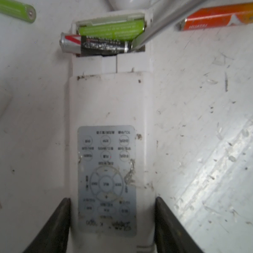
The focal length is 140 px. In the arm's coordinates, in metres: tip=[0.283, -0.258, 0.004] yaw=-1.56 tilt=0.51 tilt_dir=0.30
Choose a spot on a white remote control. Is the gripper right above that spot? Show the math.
White remote control: at (107, 102)
Spot straight below the gripper: (110, 205)
Error right in the image: about 0.000 m
Error up in the image: about 0.062 m
Image right, in the arm's axes = (cos(yaw), sin(yaw)) = (cos(-1.56), sin(-1.56)) = (0.011, -1.000)
Image up, in the arm's axes = (-sin(yaw), cos(yaw)) = (1.000, 0.011)
Move = error right * image right + error up * image up = 0.000 * (0.011, -1.000) + 0.062 * (1.000, 0.011) = (0.062, 0.001) m
Goal = tip + move = (0.283, -0.258) + (0.062, 0.001) = (0.345, -0.257) m
Length of the move = sqrt(0.062^2 + 0.001^2) = 0.062 m
Lined up (within 0.02 m)? 0.062 >= 0.02, so no
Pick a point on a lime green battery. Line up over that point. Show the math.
Lime green battery: at (111, 27)
Spot straight below the gripper: (110, 205)
Error right in the image: about 0.001 m
Error up in the image: about 0.106 m
Image right, in the arm's axes = (cos(yaw), sin(yaw)) = (cos(-1.56), sin(-1.56)) = (0.011, -1.000)
Image up, in the arm's axes = (-sin(yaw), cos(yaw)) = (1.000, 0.011)
Move = error right * image right + error up * image up = 0.001 * (0.011, -1.000) + 0.106 * (1.000, 0.011) = (0.106, 0.000) m
Goal = tip + move = (0.283, -0.258) + (0.106, 0.000) = (0.389, -0.258) m
Length of the move = sqrt(0.106^2 + 0.000^2) = 0.106 m
Lined up already (within 0.02 m)? 0.106 >= 0.02, so no
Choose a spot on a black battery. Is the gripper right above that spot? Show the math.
Black battery: at (96, 43)
Spot straight below the gripper: (110, 205)
Error right in the image: about -0.007 m
Error up in the image: about 0.095 m
Image right, in the arm's axes = (cos(yaw), sin(yaw)) = (cos(-1.56), sin(-1.56)) = (0.011, -1.000)
Image up, in the arm's axes = (-sin(yaw), cos(yaw)) = (1.000, 0.011)
Move = error right * image right + error up * image up = -0.007 * (0.011, -1.000) + 0.095 * (1.000, 0.011) = (0.095, 0.008) m
Goal = tip + move = (0.283, -0.258) + (0.095, 0.008) = (0.378, -0.250) m
Length of the move = sqrt(0.095^2 + 0.008^2) = 0.095 m
Lined up (within 0.02 m)? 0.095 >= 0.02, so no
